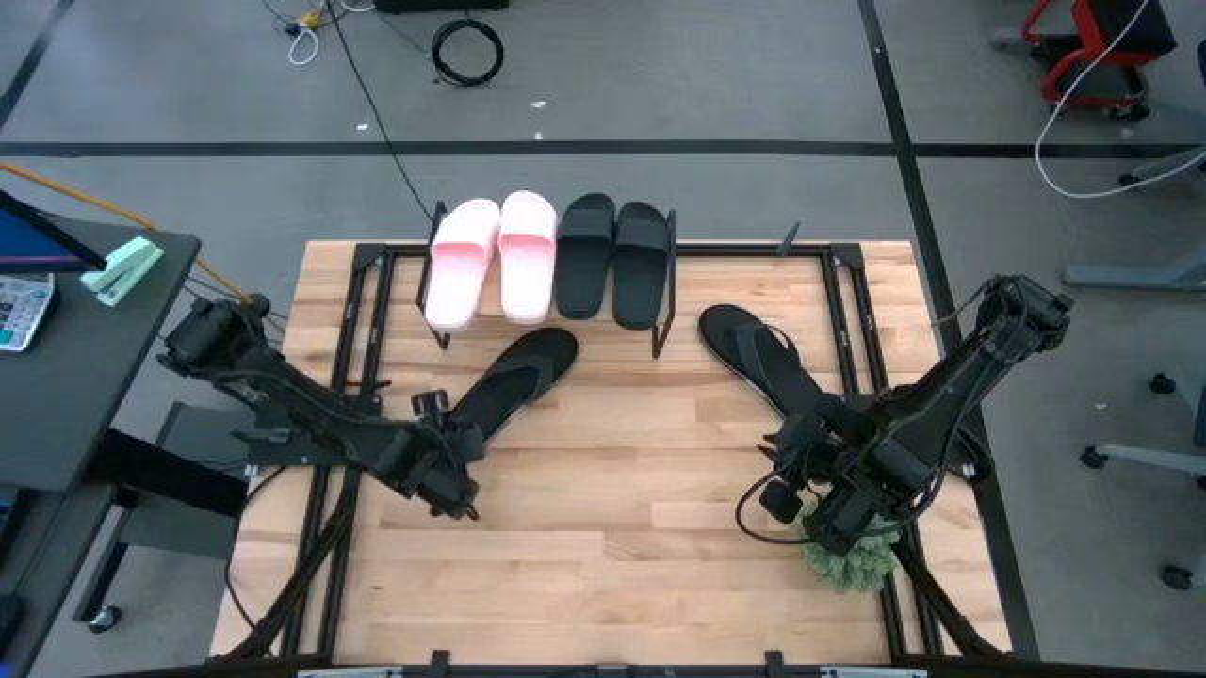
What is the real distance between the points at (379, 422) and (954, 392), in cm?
66.9
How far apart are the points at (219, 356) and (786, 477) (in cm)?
72.2
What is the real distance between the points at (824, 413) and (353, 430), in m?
0.61
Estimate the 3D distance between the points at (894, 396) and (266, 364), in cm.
84.4
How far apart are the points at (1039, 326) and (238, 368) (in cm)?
91.3
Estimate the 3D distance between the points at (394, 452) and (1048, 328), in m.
0.79
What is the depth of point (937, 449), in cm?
65.7
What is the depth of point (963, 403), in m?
0.66
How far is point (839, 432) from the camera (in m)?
0.84
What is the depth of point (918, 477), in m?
0.65
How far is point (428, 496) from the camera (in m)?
0.79
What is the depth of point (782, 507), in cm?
79.1
